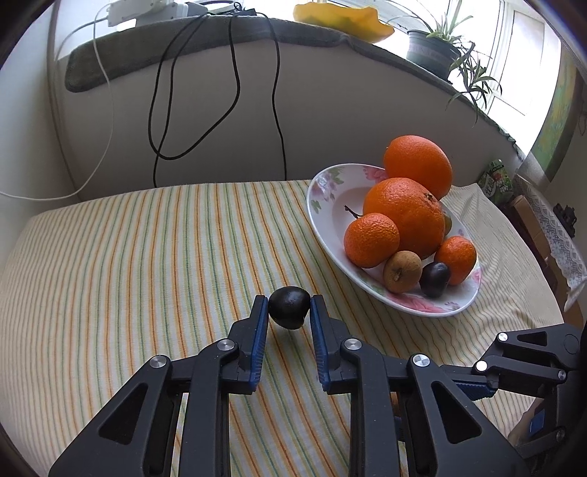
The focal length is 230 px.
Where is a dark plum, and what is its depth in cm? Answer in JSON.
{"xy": [289, 307], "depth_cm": 11.4}
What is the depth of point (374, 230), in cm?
13.1
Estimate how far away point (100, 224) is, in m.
0.156
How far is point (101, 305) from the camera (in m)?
0.113
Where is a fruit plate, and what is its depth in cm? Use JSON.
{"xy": [330, 205], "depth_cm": 18.8}
